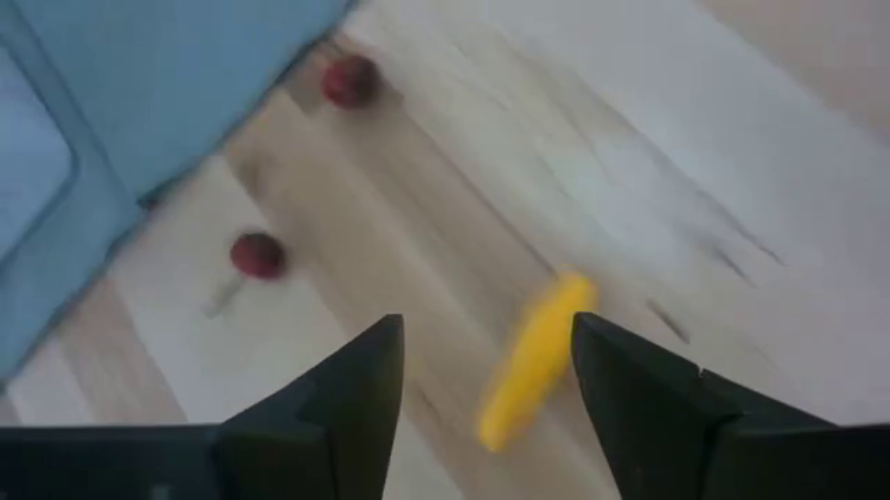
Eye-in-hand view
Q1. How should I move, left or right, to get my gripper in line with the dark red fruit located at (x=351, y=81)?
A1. left

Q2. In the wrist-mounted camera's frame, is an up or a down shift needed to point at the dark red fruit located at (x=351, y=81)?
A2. up

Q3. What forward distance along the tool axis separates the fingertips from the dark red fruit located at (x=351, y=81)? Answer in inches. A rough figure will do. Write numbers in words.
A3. four inches

